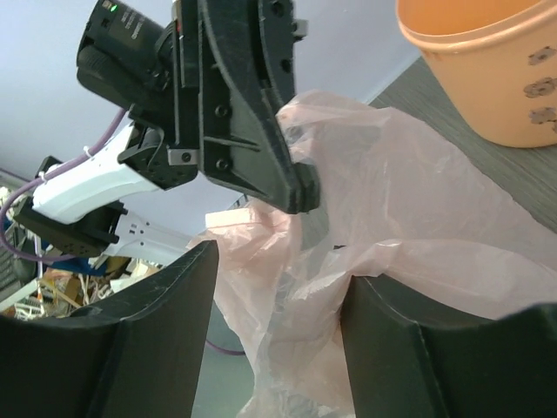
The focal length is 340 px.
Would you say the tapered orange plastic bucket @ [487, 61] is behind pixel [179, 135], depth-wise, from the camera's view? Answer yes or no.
yes
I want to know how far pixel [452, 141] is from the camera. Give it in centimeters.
56.9 centimeters
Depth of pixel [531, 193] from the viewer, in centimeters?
45.5 centimeters
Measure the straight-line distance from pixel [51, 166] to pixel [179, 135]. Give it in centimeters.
31.7 centimeters
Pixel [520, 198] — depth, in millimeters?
462 millimeters
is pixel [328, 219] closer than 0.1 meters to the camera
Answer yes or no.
no
